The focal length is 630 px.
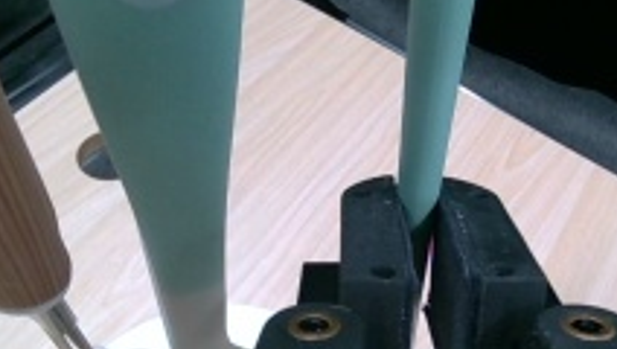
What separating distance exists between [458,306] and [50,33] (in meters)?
1.54

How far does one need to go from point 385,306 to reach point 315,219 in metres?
0.41

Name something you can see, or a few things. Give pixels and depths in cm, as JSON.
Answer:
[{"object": "slim mint handle", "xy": [446, 33], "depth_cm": 7.9}]

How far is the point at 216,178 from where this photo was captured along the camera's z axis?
0.09m

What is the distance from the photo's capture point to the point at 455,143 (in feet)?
1.81

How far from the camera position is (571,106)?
4.034 feet

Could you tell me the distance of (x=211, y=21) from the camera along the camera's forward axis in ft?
0.22

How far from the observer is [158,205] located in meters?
0.09

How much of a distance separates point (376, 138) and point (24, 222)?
1.502 feet

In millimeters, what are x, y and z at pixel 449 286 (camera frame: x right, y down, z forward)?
(22, 17, 93)

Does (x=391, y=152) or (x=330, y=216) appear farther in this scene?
(x=391, y=152)

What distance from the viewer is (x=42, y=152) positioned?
51.0cm

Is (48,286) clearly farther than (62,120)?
No

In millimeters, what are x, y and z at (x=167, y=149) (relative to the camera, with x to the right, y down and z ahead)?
(-17, -3, 79)

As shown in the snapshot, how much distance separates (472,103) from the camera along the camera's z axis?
1.912ft

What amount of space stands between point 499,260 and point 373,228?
0.82 inches

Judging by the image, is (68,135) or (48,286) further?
(68,135)

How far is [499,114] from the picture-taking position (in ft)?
1.89
